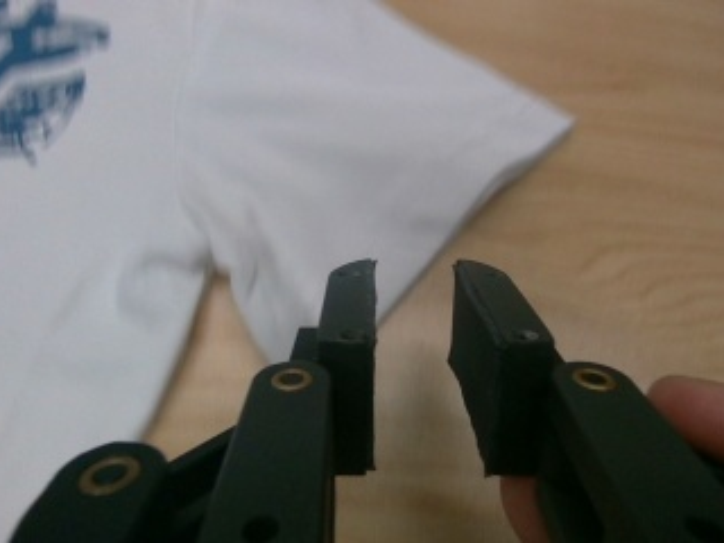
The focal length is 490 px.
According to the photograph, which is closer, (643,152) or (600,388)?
(600,388)

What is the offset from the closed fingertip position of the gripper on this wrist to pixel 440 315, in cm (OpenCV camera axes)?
(1.0, 0.6, 2.2)

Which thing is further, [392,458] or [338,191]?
[338,191]

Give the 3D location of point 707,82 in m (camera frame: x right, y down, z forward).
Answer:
(0.124, -0.068, 0.172)

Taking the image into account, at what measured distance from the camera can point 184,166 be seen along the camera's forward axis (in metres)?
0.15

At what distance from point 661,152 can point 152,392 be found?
170mm

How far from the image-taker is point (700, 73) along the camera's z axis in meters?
0.17

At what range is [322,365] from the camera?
74 millimetres

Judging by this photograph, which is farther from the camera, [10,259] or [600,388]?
[10,259]

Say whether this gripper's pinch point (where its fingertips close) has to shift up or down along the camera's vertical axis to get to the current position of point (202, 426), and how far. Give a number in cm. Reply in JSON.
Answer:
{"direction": "down", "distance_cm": 3.2}

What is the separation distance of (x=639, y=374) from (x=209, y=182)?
134 millimetres

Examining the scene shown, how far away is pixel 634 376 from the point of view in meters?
0.13

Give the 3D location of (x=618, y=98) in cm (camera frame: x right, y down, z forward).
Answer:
(9.0, -6.1, 16.8)

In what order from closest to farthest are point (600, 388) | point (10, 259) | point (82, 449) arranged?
1. point (600, 388)
2. point (82, 449)
3. point (10, 259)

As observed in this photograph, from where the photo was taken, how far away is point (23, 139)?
15.9 cm

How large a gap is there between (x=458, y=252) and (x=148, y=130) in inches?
4.22

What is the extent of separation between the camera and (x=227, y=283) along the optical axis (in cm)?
13.8

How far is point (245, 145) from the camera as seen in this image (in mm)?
159

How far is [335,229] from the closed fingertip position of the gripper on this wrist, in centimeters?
4.3

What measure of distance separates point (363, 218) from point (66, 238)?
86mm

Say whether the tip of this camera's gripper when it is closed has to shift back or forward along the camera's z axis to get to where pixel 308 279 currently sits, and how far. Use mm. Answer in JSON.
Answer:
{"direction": "forward", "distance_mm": 27}

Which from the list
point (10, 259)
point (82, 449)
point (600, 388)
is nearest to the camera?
point (600, 388)

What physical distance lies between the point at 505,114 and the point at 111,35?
0.473ft

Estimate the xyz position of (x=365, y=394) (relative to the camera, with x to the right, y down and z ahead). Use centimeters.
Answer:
(0.1, 1.9, 7.5)

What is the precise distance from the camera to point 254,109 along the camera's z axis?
16.5 centimetres

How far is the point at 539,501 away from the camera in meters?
0.07

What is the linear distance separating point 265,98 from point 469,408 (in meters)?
0.13
